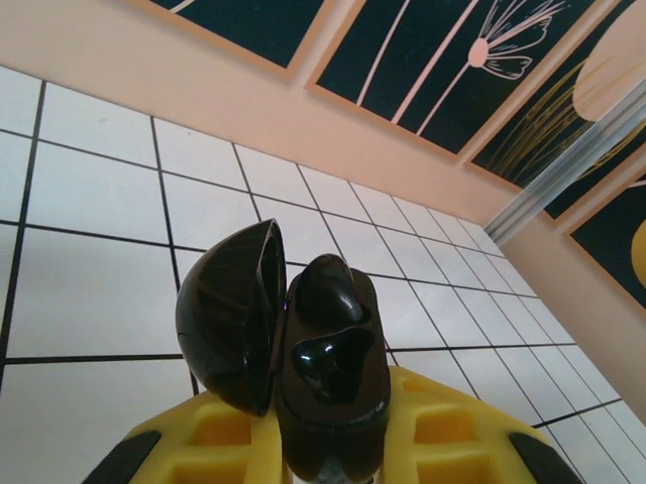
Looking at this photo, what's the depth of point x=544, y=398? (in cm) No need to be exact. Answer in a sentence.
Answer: The z-distance from the camera to point x=544, y=398 is 49 cm.
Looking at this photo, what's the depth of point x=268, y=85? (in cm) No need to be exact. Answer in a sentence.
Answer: The range from the camera to point x=268, y=85 is 47 cm.
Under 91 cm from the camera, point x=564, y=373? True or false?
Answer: true
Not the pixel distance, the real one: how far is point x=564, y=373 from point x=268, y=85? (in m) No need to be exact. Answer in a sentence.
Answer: Measured point to point, point x=564, y=373 and point x=268, y=85 are 0.57 m apart.
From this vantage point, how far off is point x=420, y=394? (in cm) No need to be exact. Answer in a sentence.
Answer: In camera coordinates, point x=420, y=394 has a depth of 7 cm.
